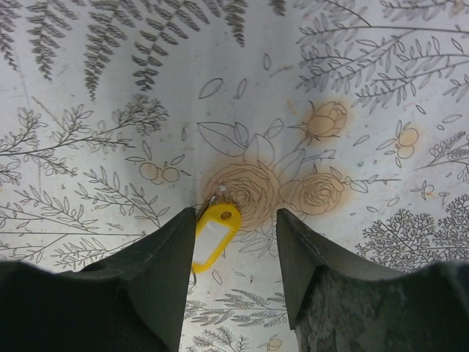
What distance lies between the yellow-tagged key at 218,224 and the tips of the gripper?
11 millimeters
